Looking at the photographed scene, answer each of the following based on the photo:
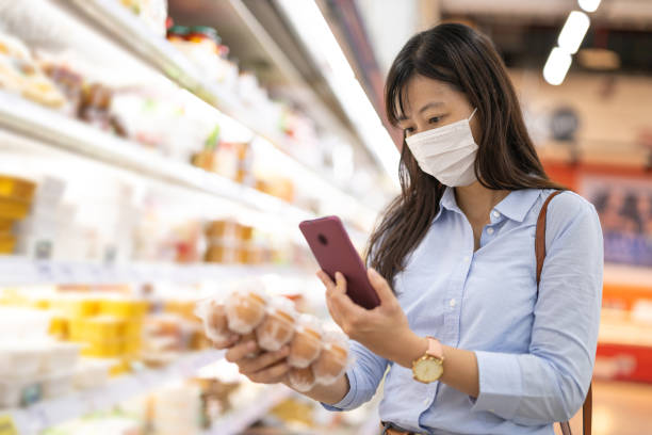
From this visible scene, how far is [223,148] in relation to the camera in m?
2.80

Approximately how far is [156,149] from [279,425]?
2.21 metres

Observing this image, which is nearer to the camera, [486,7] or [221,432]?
[221,432]

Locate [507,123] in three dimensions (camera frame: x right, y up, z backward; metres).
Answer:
(0.39, 0.20, -1.40)

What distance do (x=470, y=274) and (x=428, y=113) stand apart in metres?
0.35

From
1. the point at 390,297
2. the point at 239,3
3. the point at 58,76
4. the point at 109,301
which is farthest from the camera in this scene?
the point at 239,3

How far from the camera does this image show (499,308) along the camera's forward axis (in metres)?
1.24

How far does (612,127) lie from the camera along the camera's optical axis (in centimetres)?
1098

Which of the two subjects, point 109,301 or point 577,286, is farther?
point 109,301

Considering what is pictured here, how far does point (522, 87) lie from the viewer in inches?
437

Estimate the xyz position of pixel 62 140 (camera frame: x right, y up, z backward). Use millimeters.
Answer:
(-759, 222, -1856)

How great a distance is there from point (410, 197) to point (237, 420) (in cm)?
166

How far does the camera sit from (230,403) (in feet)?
9.88

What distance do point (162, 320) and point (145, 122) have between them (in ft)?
2.60

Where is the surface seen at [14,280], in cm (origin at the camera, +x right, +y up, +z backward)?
(-71, -14, -146)

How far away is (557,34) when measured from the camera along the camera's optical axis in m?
10.2

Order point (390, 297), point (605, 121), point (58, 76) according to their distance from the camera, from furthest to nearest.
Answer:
point (605, 121), point (58, 76), point (390, 297)

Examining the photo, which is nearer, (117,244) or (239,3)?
(117,244)

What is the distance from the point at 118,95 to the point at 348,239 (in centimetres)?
161

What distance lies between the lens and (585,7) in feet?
19.5

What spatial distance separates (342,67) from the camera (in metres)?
2.96

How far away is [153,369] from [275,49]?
6.09 feet

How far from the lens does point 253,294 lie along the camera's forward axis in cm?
106
